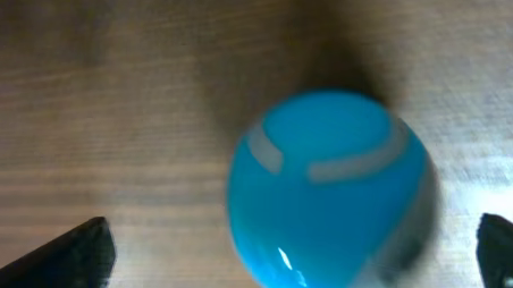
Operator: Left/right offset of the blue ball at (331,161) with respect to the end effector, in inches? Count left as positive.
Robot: -0.4
